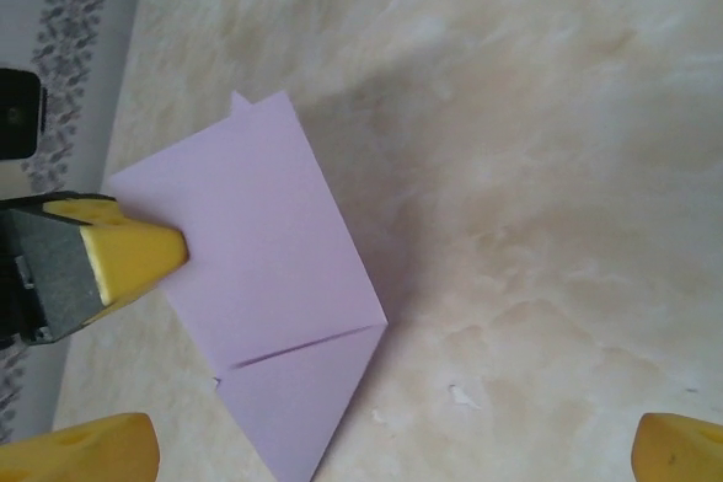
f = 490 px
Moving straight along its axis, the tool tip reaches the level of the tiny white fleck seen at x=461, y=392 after 9 centimeters.
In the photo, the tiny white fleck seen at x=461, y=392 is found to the right of the gripper.
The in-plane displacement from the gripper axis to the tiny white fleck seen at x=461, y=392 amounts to 3 centimeters to the right and 7 centimeters down.
